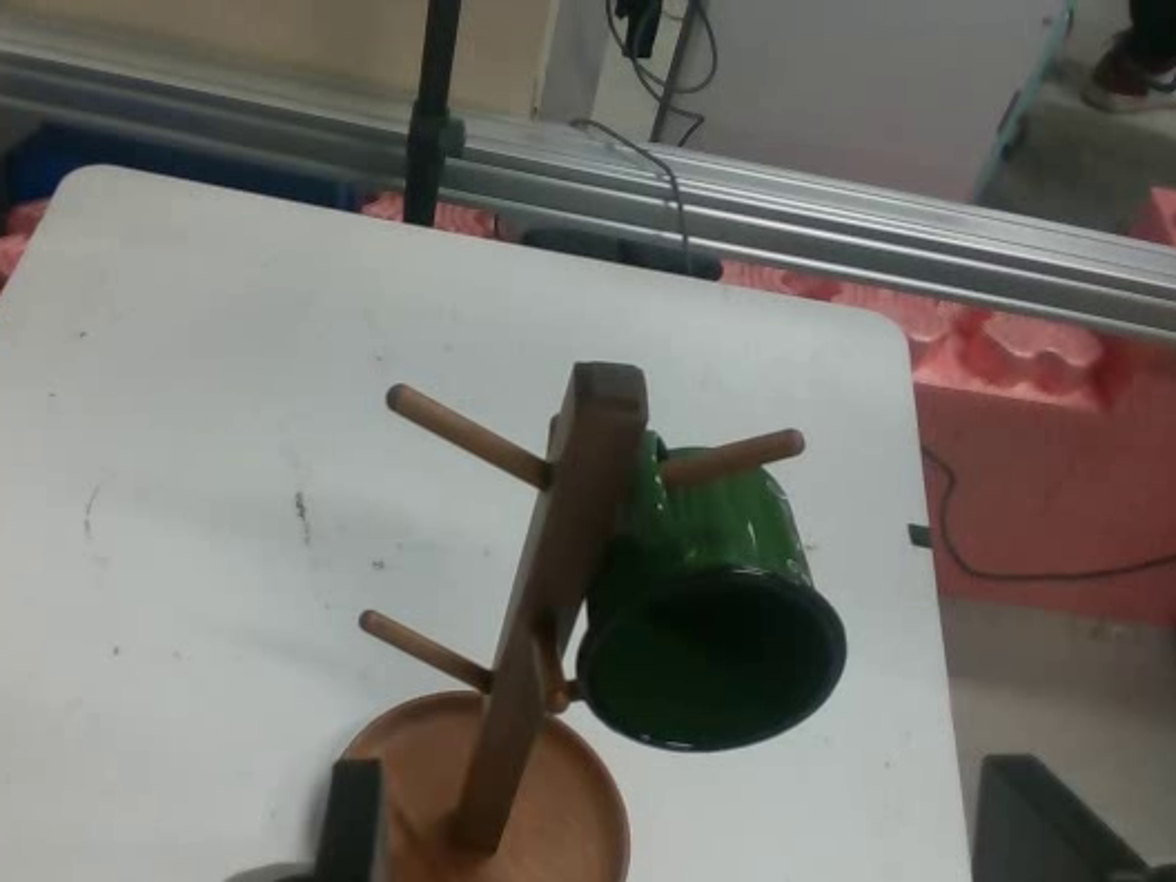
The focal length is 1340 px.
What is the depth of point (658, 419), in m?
0.865
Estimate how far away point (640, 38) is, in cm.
138.1
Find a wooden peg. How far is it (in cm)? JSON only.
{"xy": [408, 402], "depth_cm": 41.5}
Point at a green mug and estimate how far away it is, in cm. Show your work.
Pixel: (713, 647)
Opposite edges: (676, 746), (769, 474)
Size in the image = √((769 - 676)² + (746 - 474)²) = 287 px
True size ≈ 10.4 cm
Depth = focal length · true size / size in the image = 1340 · 10.4 / 287 = 48.6 cm
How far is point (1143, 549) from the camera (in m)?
1.483
